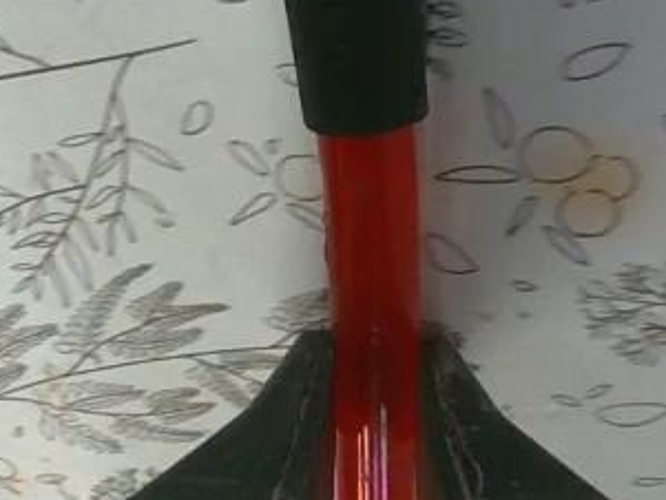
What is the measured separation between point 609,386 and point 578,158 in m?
0.038

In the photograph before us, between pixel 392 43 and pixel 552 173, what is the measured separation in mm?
31

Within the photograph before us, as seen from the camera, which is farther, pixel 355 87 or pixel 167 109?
pixel 167 109

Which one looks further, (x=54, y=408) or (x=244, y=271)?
(x=54, y=408)

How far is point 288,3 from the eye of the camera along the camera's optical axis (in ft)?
0.382

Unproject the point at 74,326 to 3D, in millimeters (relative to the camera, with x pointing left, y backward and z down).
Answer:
(45, -169, 13)

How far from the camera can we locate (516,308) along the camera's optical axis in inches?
5.62

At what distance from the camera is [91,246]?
159mm

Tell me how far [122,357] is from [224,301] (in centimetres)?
2.5

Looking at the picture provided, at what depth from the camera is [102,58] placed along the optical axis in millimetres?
140

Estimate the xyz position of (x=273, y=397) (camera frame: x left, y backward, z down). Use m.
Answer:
(0.007, -0.114, 0.017)

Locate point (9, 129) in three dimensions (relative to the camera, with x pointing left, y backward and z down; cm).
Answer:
(5.0, -15.1, -1.9)

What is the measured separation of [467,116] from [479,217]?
0.016 meters

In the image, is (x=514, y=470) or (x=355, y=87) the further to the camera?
(x=355, y=87)

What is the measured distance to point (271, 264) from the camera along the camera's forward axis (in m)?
0.151

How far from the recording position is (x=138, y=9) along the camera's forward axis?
135mm

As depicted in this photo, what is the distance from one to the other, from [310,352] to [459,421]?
3.4 centimetres

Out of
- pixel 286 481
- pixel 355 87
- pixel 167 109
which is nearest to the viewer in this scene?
pixel 286 481

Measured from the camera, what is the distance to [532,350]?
146 mm

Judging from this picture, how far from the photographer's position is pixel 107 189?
0.499 ft

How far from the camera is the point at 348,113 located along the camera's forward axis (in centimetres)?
11.8

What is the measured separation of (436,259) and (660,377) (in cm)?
3.8

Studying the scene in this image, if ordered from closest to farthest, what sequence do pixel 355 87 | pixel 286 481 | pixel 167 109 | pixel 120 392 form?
pixel 286 481 < pixel 355 87 < pixel 167 109 < pixel 120 392
